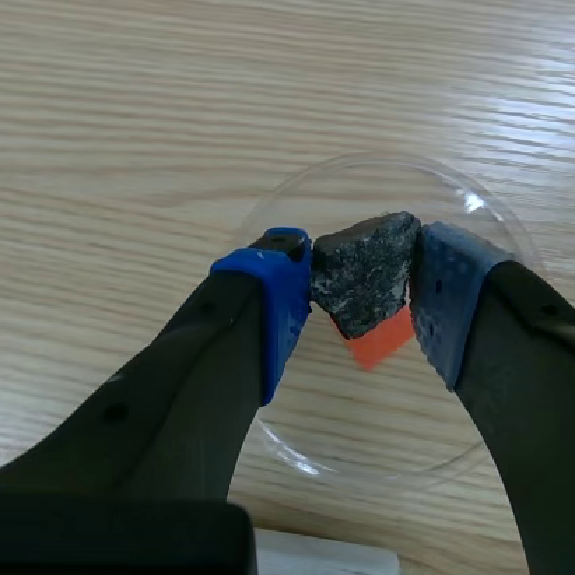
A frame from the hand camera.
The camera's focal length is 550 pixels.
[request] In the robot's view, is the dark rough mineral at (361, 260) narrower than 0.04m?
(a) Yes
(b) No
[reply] a
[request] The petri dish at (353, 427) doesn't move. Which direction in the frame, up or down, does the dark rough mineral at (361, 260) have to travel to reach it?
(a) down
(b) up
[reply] a
